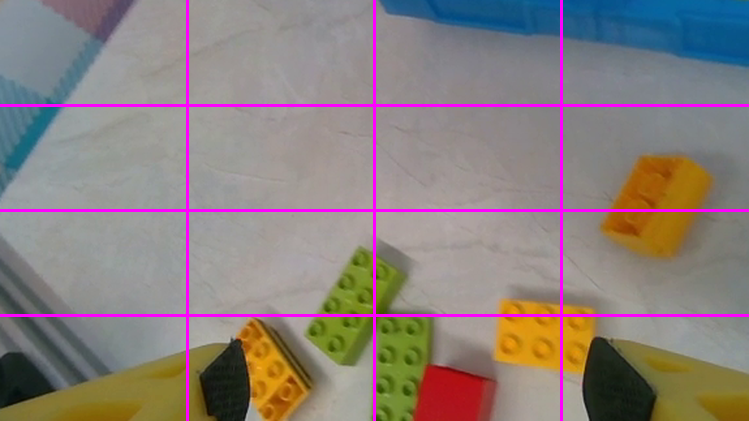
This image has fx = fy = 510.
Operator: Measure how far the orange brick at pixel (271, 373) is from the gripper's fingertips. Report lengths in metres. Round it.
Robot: The orange brick at pixel (271, 373) is located 0.24 m from the end effector's fingertips.
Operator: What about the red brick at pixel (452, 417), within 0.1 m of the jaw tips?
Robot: Nope
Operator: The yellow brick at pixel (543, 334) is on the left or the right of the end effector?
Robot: Aligning the TCP with the yellow brick at pixel (543, 334) requires a shift to the right.
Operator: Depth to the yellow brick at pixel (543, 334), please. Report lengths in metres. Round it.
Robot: By my estimate, the yellow brick at pixel (543, 334) is 0.26 m from the camera.
